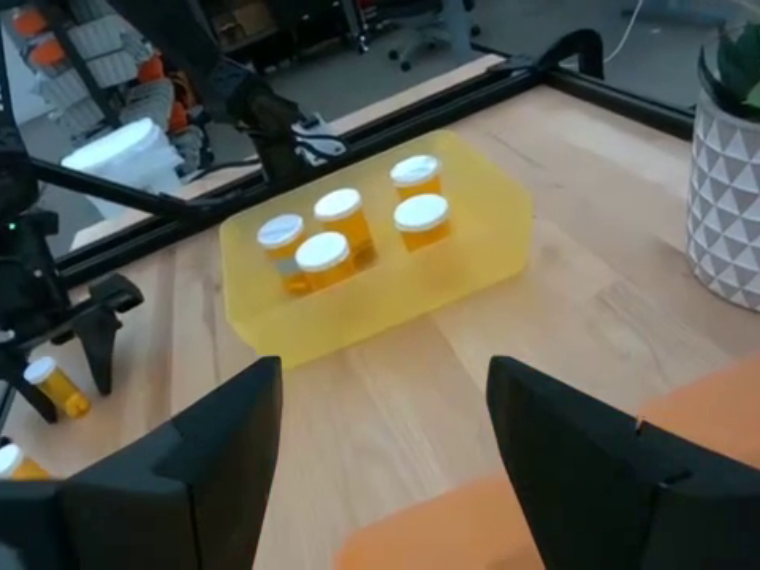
Q1. does the tool need to go right to center on the bottle at <421, 212>
A1. yes

Q2. If the hand keeps moving straight where it points, how far until the fingertips are level with the bottle at <421, 212>? Reply in plain English.
A2. In the gripper's forward direction, the gap from the tips to the bottle at <421, 212> measures 31.6 cm.

